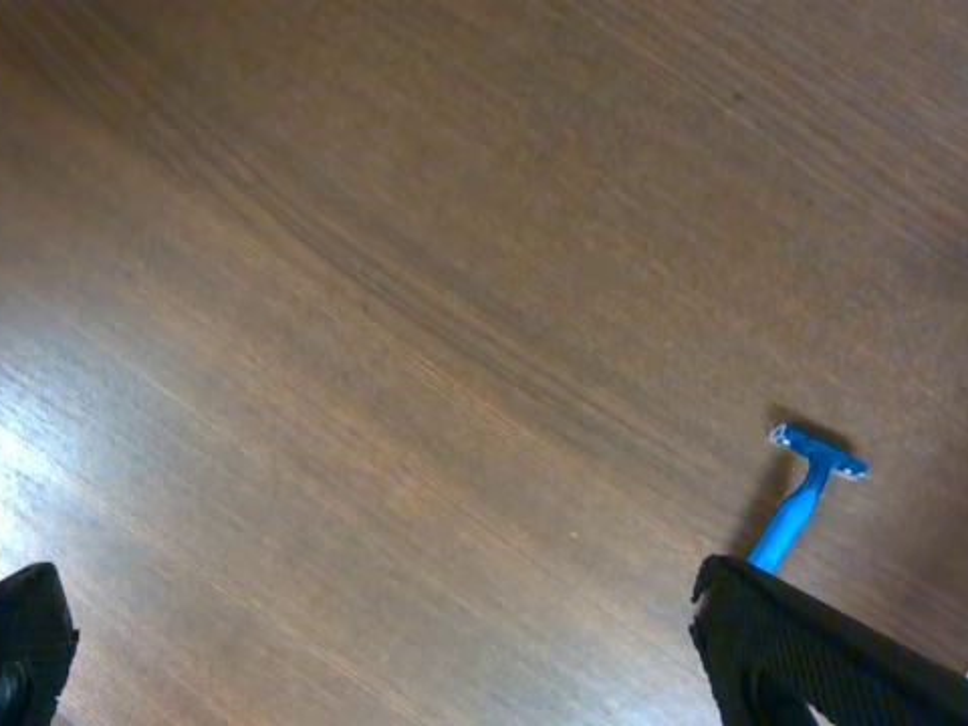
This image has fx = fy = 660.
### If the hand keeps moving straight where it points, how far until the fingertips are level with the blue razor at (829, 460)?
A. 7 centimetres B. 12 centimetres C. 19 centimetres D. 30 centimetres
C

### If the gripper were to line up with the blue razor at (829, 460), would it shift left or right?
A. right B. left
A

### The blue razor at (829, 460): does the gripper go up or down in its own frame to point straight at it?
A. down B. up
A

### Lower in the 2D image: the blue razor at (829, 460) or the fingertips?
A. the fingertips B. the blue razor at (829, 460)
A

